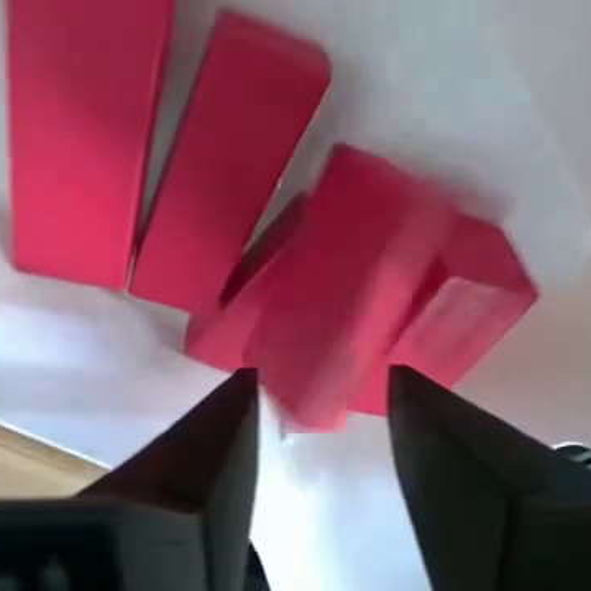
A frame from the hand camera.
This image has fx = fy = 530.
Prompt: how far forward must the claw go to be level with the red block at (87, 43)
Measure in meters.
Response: About 0.015 meters.

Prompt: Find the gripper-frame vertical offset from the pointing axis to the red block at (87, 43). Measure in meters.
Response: Up: 0.065 meters.

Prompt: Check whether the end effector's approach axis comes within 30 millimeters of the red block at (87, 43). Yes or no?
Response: No.

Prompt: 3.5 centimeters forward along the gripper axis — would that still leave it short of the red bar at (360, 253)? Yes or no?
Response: No.

